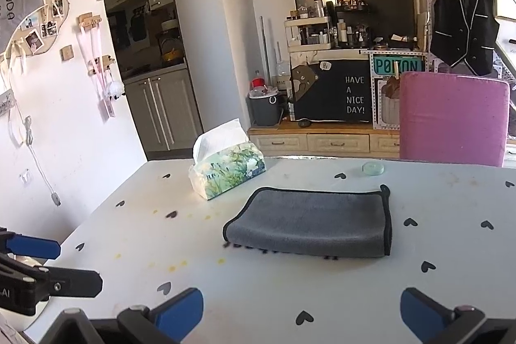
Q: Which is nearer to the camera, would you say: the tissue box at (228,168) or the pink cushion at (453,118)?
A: the tissue box
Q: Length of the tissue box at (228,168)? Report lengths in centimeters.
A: 18.2cm
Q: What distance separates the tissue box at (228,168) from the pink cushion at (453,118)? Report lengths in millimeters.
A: 1581mm
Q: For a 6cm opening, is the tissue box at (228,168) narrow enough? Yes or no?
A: no
